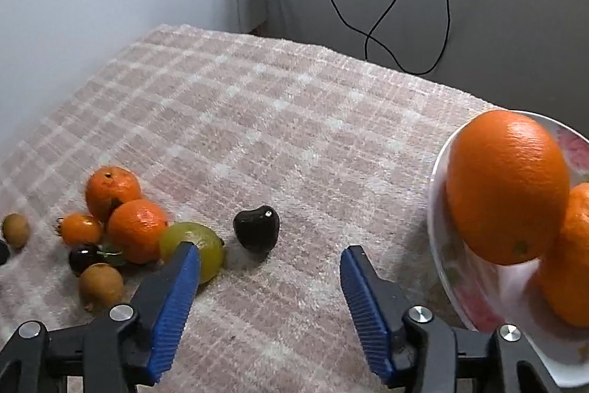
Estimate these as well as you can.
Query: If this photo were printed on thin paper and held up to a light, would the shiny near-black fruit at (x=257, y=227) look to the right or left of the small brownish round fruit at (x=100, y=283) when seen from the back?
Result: Left
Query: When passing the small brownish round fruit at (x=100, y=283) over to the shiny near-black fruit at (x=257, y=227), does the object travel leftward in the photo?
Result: No
